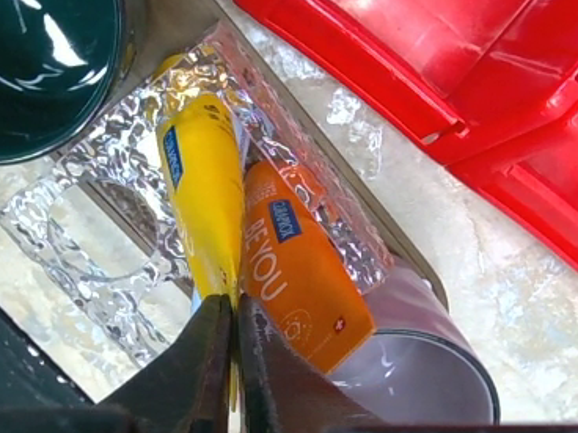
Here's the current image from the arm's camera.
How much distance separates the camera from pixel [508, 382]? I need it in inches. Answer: Depth: 14.5 in.
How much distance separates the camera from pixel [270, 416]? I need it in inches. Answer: Depth: 2.9 in.
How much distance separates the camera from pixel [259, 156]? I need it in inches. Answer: Depth: 7.9 in.
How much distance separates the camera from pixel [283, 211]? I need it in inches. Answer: Depth: 8.1 in.
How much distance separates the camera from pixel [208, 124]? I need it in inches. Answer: Depth: 7.2 in.
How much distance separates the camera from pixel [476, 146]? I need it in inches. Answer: Depth: 10.4 in.
